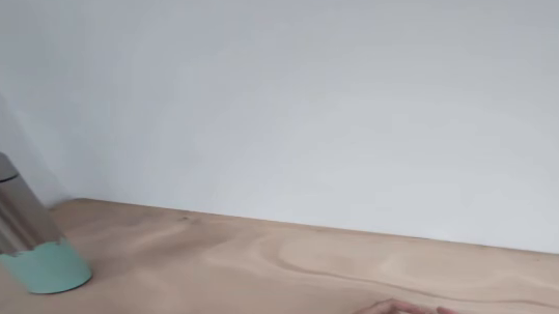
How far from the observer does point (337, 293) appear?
43.5 cm

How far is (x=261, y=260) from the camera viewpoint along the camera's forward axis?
0.54 m

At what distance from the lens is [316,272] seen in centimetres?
49.1

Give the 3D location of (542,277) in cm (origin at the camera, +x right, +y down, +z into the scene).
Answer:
(45.2, 25.9, 43.5)

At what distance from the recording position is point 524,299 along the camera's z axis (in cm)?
38.2

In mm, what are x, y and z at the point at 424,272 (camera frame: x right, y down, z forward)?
(223, 238, 470)

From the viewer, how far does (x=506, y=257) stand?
50.8 centimetres

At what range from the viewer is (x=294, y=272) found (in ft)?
1.62

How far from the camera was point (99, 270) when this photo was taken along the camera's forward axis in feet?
1.79

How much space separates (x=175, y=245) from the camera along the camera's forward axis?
60.7 centimetres

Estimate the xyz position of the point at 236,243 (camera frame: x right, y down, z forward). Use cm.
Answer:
(-8.1, 19.5, 59.9)

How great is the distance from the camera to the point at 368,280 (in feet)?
1.51
